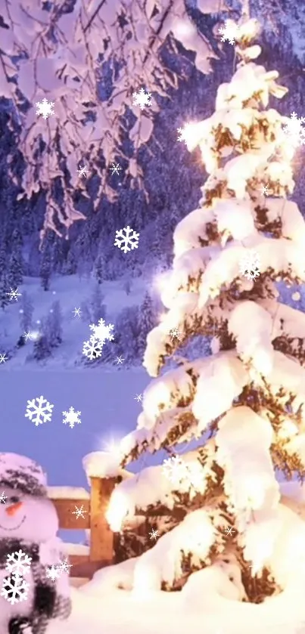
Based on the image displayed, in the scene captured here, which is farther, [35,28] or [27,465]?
[27,465]

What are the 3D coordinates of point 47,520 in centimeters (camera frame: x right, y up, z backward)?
(-66, -128, -476)

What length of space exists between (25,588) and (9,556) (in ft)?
0.71

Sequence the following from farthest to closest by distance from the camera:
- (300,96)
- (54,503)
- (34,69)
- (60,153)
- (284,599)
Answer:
(300,96) > (54,503) > (284,599) > (60,153) > (34,69)

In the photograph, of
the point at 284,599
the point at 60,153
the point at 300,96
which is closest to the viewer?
the point at 60,153

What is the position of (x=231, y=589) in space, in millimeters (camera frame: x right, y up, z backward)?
(585, -2031, -5621)

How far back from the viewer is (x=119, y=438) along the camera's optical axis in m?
21.2

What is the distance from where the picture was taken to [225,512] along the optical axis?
19.4 feet

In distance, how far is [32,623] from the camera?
461 centimetres

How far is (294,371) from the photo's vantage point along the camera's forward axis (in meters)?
5.69

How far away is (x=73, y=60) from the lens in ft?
10.2

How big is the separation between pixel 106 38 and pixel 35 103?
23.6 inches

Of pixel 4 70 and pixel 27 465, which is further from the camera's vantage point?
pixel 27 465

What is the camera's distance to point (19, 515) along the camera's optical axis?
15.3 feet

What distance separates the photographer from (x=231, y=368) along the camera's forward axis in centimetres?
583

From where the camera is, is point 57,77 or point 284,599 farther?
point 284,599

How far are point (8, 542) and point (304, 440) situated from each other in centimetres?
237

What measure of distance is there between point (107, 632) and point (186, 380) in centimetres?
194

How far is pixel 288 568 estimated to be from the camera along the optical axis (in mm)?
5574

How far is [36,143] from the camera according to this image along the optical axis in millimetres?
3586

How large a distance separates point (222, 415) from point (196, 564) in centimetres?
127

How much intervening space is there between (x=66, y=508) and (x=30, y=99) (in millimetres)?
4344

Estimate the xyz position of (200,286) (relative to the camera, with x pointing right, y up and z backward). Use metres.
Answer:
(0.37, 0.23, -5.74)
